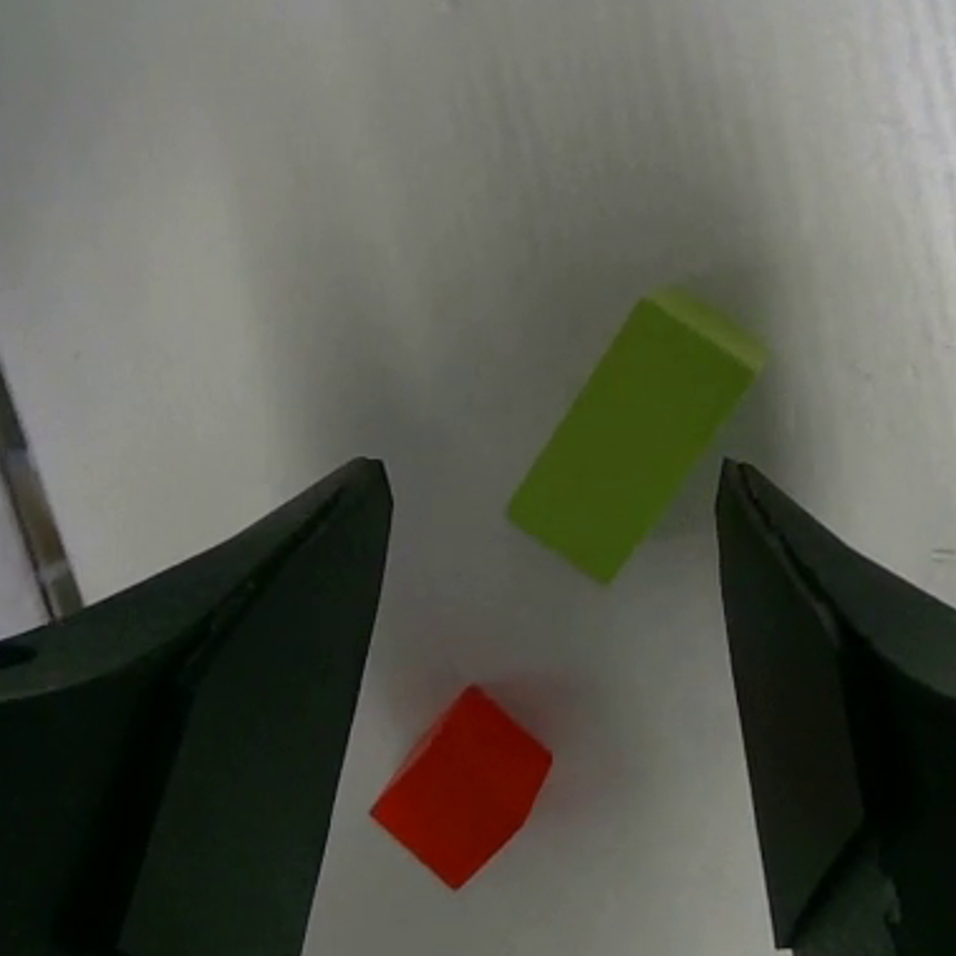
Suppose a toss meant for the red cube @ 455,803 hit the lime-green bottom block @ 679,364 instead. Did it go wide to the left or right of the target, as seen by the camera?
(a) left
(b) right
b
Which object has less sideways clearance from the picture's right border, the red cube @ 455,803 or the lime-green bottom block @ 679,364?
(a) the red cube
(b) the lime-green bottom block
b
